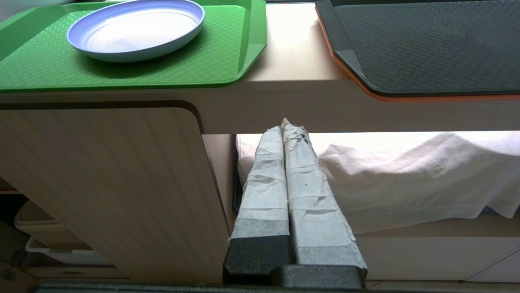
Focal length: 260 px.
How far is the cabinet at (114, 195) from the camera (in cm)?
53.1
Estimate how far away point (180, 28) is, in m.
0.405
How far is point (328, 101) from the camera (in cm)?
33.7
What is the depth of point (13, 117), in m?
0.367
